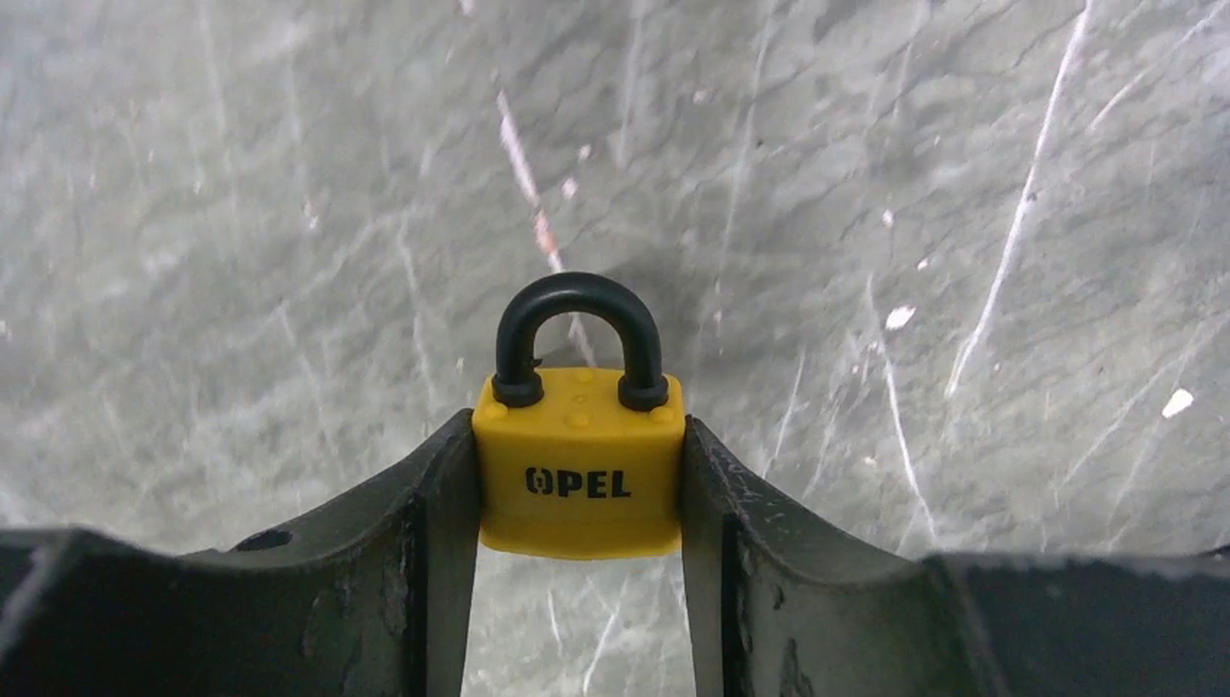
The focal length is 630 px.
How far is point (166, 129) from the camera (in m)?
0.13
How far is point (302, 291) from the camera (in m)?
0.15
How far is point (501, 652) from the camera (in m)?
0.20
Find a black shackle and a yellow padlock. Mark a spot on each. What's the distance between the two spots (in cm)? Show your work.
Black shackle: at (575, 291), depth: about 11.9 cm
Yellow padlock: at (578, 427), depth: about 12.6 cm
Gap across the image: about 2.7 cm
Depth gap = 12.6 - 11.9 = 0.7 cm
Distance = sqrt(gap across the image^2 + depth gap^2) = sqrt(2.7^2 + 0.7^2) = 2.8 cm
